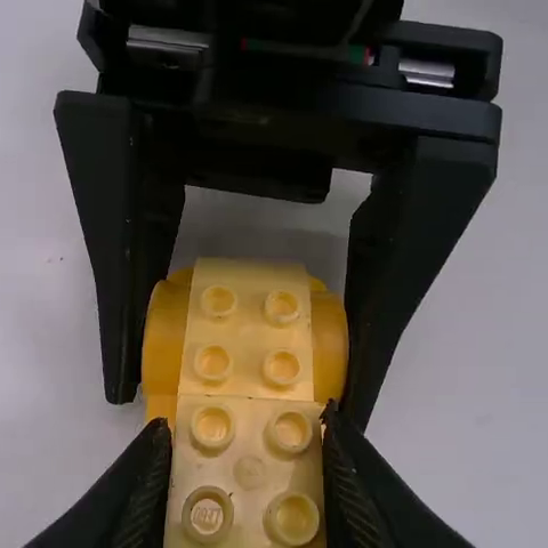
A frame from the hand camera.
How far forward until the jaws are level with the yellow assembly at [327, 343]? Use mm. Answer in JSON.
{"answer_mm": 22}
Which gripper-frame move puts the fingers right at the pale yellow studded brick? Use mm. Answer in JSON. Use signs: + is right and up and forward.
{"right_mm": 0, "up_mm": -2, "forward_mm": -5}
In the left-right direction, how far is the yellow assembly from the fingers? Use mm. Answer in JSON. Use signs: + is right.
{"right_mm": 20}
